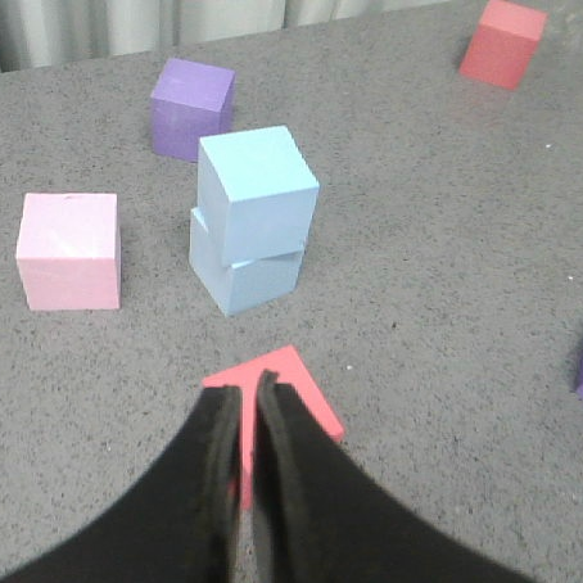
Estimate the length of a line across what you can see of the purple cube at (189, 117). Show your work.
Physical size ≈ 8.2 cm
Opposite edges: (181, 159), (200, 64)
Apparent size = √((200 - 181)² + (159 - 64)²) = 97 px
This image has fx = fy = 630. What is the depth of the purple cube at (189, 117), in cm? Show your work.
Distance = focal length · physical size / apparent size = 630 · 8.2 / 97 = 53.3 cm
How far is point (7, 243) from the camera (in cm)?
48.4
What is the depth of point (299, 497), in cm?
7.7
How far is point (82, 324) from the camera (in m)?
0.445
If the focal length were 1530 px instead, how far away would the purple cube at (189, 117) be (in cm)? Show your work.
Distance = focal length · physical size / apparent size = 1530 · 8.2 / 97 = 129.3 cm
